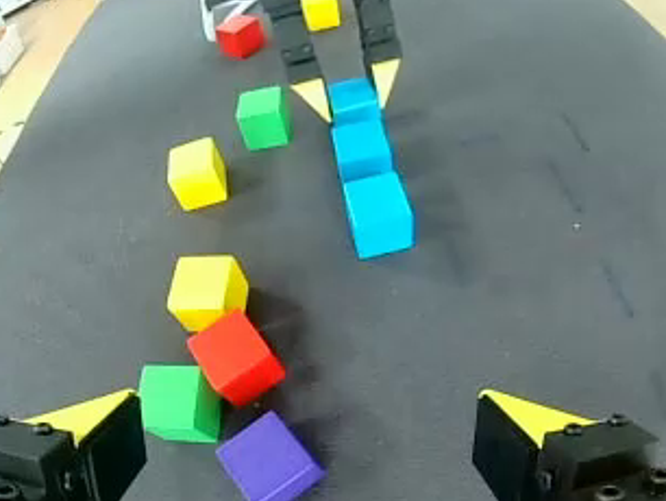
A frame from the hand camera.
Printing this photo line by line beginning at the top, would the purple cube at (x=264, y=460) start printing later than the yellow cube at (x=196, y=177)?
yes
If this photo were converted to a disparity image with closer points shown lighter, which would be darker, the green cube at (x=177, y=399) or the yellow cube at (x=196, y=177)?
the yellow cube
Would the green cube at (x=177, y=399) need a longer hook than the yellow cube at (x=196, y=177) to pull it in to the camera?
no
